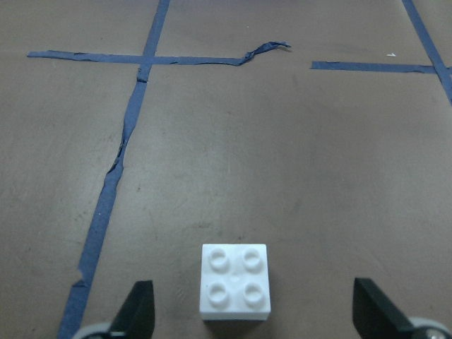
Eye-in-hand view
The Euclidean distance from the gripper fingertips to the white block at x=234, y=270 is 0.014 m.
